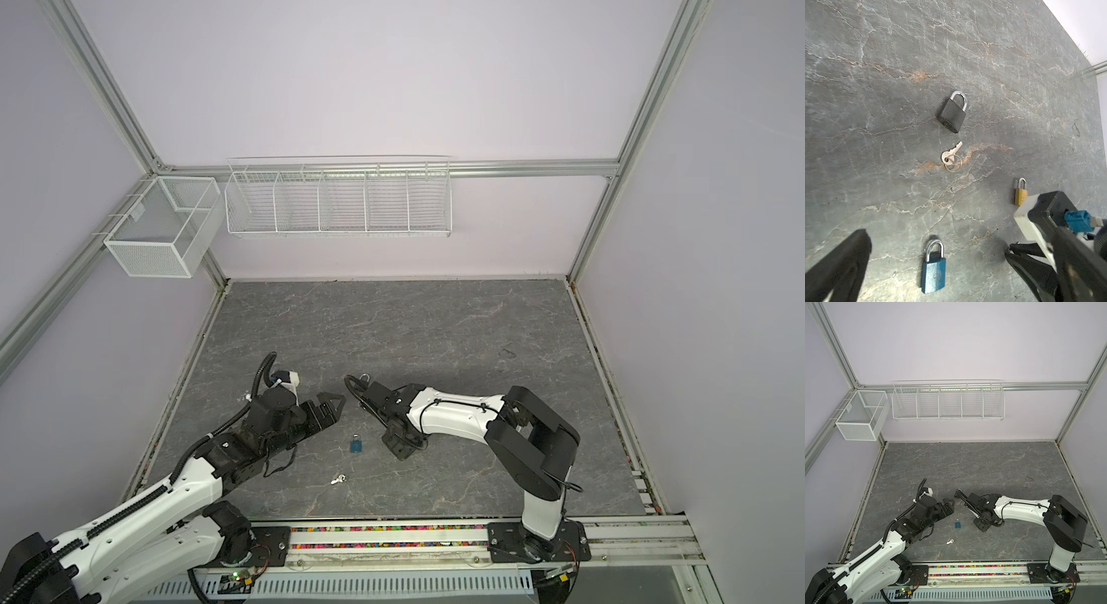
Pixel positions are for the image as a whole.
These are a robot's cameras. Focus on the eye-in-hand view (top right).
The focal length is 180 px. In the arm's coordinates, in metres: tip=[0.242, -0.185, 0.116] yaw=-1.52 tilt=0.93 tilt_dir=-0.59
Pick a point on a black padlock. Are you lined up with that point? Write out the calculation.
Black padlock: pixel (951, 111)
Spot straight below the gripper: (885, 215)
Error right in the picture ~ 0.067 m
Error up in the picture ~ 0.108 m
Picture right, in the arm's axes = (cos(yaw), sin(yaw)) = (cos(-1.52), sin(-1.52)) = (0.051, -0.999)
Picture up, in the arm's axes = (-sin(yaw), cos(yaw)) = (0.999, 0.051)
Move = error right * picture right + error up * picture up = 0.067 * (0.051, -0.999) + 0.108 * (0.999, 0.051) = (0.111, -0.061) m
Target = tip + move = (0.242, -0.185) + (0.111, -0.061) = (0.353, -0.246) m
Length of the move = sqrt(0.111**2 + (-0.061)**2) = 0.127 m
Lined up (within 0.02 m)? 0.127 >= 0.02, so no
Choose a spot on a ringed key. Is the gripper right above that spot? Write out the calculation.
Ringed key: pixel (951, 157)
Spot straight below the gripper: (885, 215)
Error right in the picture ~ 0.074 m
Error up in the picture ~ 0.056 m
Picture right, in the arm's axes = (cos(yaw), sin(yaw)) = (cos(-1.52), sin(-1.52)) = (0.051, -0.999)
Picture up, in the arm's axes = (-sin(yaw), cos(yaw)) = (0.999, 0.051)
Move = error right * picture right + error up * picture up = 0.074 * (0.051, -0.999) + 0.056 * (0.999, 0.051) = (0.060, -0.071) m
Target = tip + move = (0.242, -0.185) + (0.060, -0.071) = (0.302, -0.256) m
Length of the move = sqrt(0.060**2 + (-0.071)**2) = 0.093 m
Lined up (within 0.02 m)? 0.093 >= 0.02, so no
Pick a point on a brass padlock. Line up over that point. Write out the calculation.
Brass padlock: pixel (1020, 192)
Spot straight below the gripper: (885, 215)
Error right in the picture ~ 0.203 m
Error up in the picture ~ 0.014 m
Picture right, in the arm's axes = (cos(yaw), sin(yaw)) = (cos(-1.52), sin(-1.52)) = (0.051, -0.999)
Picture up, in the arm's axes = (-sin(yaw), cos(yaw)) = (0.999, 0.051)
Move = error right * picture right + error up * picture up = 0.203 * (0.051, -0.999) + 0.014 * (0.999, 0.051) = (0.024, -0.202) m
Target = tip + move = (0.242, -0.185) + (0.024, -0.202) = (0.266, -0.387) m
Length of the move = sqrt(0.024**2 + (-0.202)**2) = 0.203 m
Already lined up (within 0.02 m)? 0.203 >= 0.02, so no
